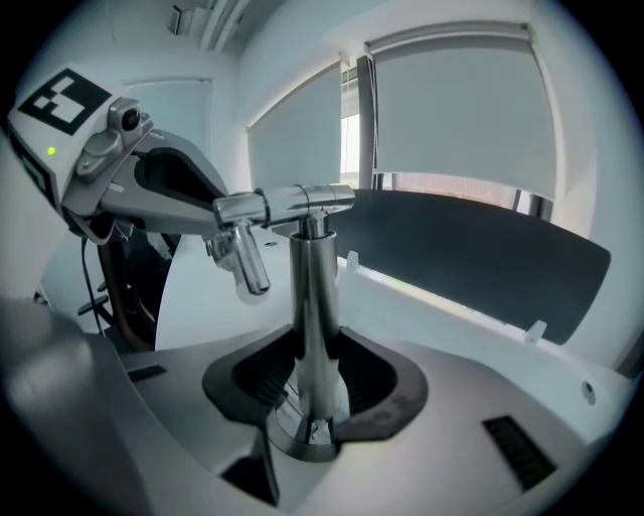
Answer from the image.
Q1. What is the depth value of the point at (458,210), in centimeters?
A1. About 24.3 centimeters.

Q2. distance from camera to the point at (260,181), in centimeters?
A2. Close to 122.7 centimeters.

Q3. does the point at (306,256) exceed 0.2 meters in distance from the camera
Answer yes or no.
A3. No

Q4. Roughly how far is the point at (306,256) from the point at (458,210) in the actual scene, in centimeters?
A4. Straight line: 34.2 centimeters.

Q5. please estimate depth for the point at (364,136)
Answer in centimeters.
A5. It's roughly 56.9 centimeters from the lens.

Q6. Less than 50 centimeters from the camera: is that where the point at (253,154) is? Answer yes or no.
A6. No

